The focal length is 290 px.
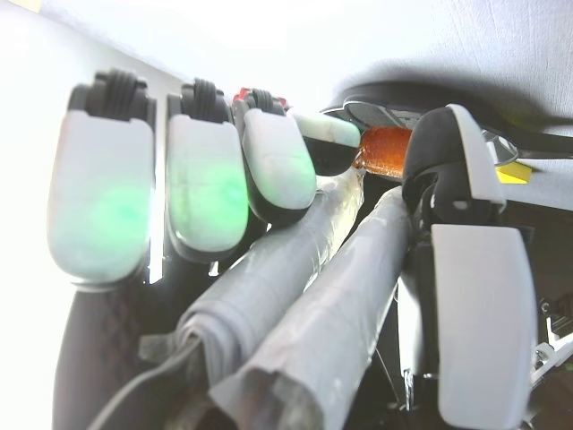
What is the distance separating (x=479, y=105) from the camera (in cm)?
16.5

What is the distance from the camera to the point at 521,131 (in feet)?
0.582

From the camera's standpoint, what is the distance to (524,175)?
0.879 feet

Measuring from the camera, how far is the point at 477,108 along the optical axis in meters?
0.164

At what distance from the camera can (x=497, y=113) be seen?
0.562ft
